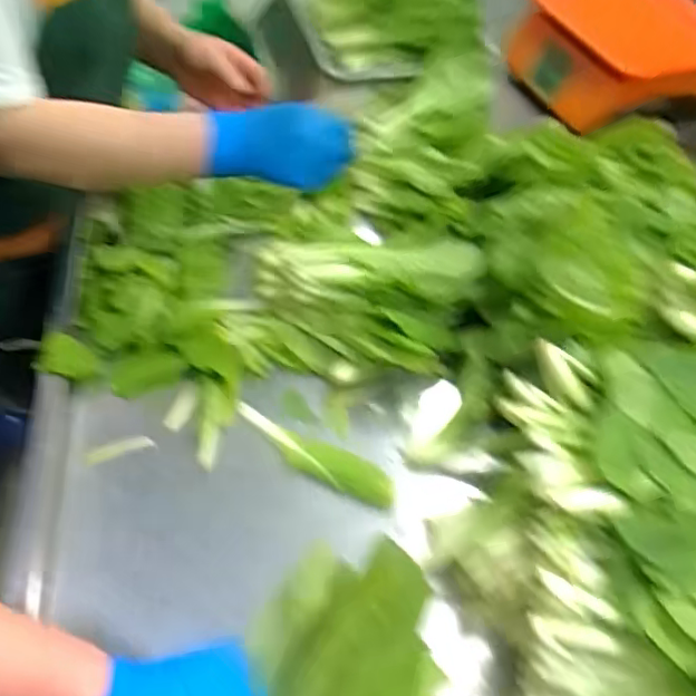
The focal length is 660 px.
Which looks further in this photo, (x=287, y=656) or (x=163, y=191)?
(x=163, y=191)

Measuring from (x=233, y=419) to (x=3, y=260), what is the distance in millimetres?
336

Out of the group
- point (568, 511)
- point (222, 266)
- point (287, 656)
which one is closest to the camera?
point (287, 656)

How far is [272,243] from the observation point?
73.9 cm

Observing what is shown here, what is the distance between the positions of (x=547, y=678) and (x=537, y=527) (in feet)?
0.33

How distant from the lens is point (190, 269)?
707 millimetres

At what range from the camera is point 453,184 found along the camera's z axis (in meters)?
0.81

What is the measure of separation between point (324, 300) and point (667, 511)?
1.181 feet

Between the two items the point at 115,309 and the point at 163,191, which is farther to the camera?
the point at 163,191

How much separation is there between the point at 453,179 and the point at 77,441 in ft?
1.72

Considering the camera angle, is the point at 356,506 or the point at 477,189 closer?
the point at 356,506

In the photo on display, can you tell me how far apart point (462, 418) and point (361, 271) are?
0.591 ft

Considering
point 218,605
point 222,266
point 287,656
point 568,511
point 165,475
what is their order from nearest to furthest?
point 287,656 → point 568,511 → point 218,605 → point 165,475 → point 222,266

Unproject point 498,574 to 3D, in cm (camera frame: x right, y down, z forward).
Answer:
(11.3, 17.1, 49.7)

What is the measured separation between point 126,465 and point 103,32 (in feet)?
1.52

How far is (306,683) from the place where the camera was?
36.1 cm

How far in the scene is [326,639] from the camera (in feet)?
1.20

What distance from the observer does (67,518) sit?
0.55m

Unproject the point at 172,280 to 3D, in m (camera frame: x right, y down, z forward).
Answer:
(-0.183, -0.070, 0.684)

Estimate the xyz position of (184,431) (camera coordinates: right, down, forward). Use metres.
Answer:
(-0.152, 0.077, 0.611)

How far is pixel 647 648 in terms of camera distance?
42.4cm

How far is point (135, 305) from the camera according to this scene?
0.67 metres

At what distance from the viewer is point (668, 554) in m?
0.43
